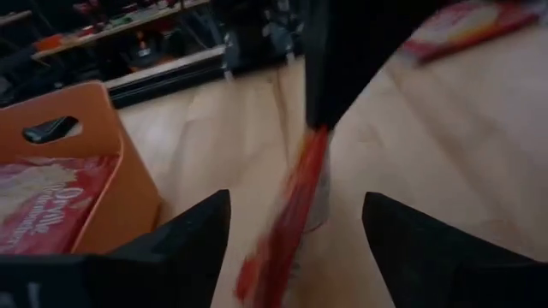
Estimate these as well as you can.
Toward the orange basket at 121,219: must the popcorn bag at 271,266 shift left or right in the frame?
left
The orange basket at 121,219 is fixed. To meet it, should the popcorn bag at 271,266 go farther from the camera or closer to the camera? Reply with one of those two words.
farther
